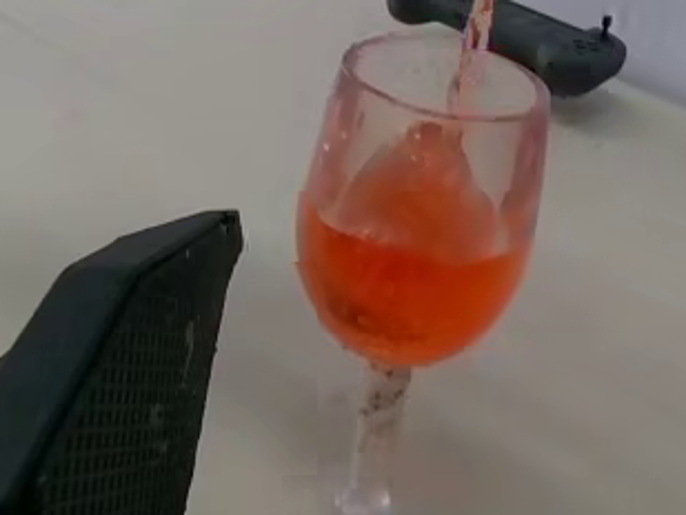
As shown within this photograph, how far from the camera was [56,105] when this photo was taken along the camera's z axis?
0.574 meters

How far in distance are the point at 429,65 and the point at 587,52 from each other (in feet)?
1.435

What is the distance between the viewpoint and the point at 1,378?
7.0 cm

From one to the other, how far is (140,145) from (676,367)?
0.331 metres

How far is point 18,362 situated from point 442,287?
0.189 m

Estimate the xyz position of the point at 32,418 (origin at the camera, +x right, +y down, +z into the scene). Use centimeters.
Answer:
(-2.2, 1.1, 6.6)

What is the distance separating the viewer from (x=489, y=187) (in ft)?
0.793

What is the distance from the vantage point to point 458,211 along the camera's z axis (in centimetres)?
24.2

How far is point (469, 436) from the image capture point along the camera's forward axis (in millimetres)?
364

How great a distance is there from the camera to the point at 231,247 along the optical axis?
10.5 cm

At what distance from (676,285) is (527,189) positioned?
263mm

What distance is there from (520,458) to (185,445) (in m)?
0.287

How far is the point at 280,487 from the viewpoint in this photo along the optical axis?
1.090ft

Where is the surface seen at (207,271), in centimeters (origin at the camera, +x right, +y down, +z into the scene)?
(-1.4, 0.1, 9.7)

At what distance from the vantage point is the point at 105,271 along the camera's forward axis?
0.265ft

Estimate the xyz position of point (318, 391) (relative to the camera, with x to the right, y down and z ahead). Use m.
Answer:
(-0.009, 0.055, 0.377)

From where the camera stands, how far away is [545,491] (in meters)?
0.343

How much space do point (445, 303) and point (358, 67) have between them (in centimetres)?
7.2
